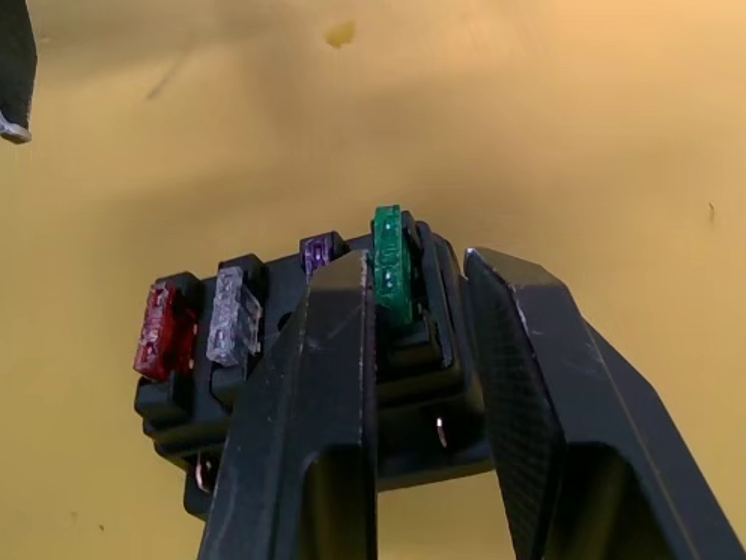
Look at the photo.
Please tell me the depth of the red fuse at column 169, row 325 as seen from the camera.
approximately 11.5 cm

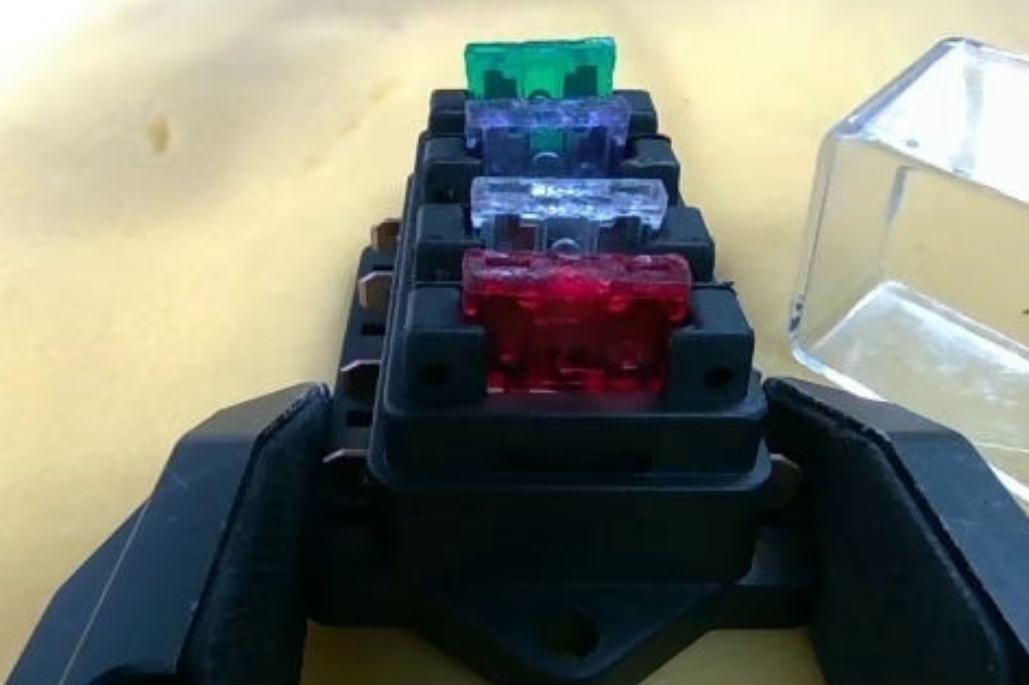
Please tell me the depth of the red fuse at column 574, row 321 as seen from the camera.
approximately 7.6 cm

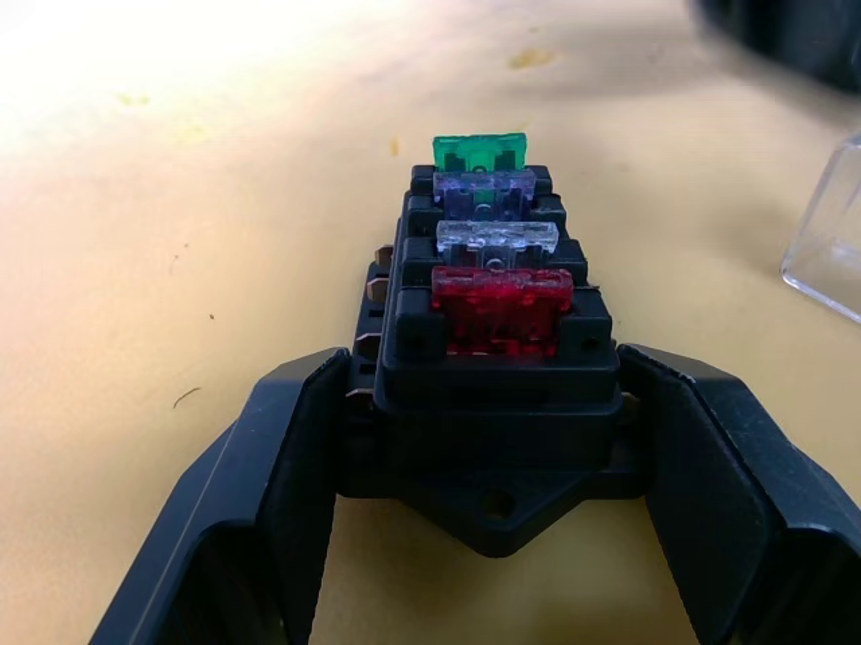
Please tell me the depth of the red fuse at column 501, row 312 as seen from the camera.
approximately 7.6 cm

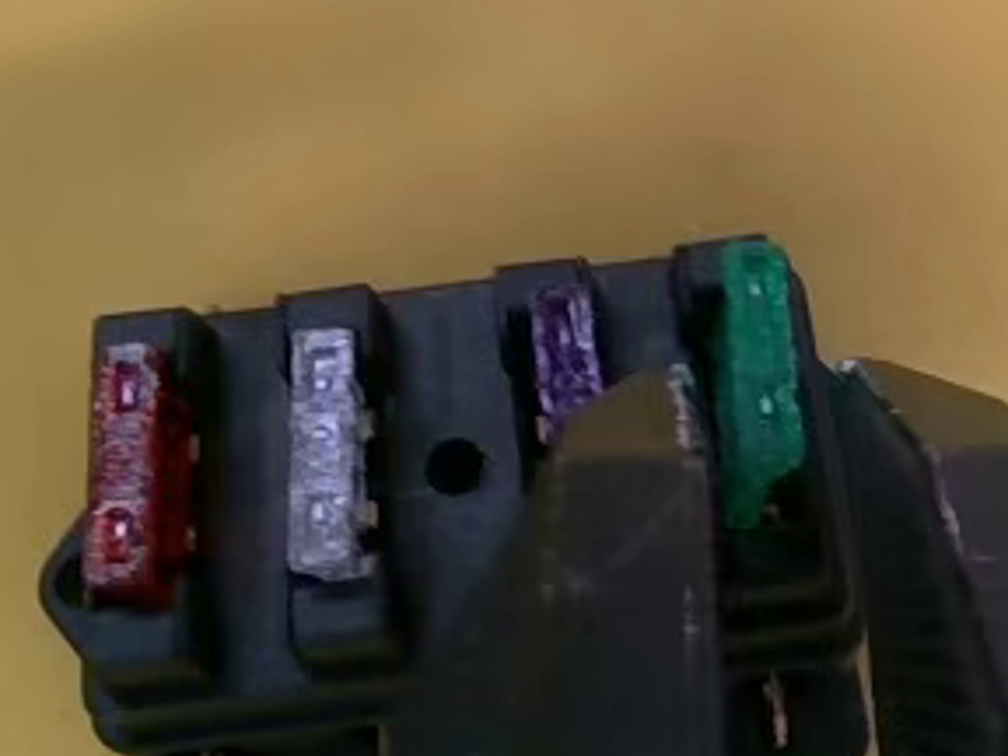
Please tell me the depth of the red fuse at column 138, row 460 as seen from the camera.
approximately 10.6 cm

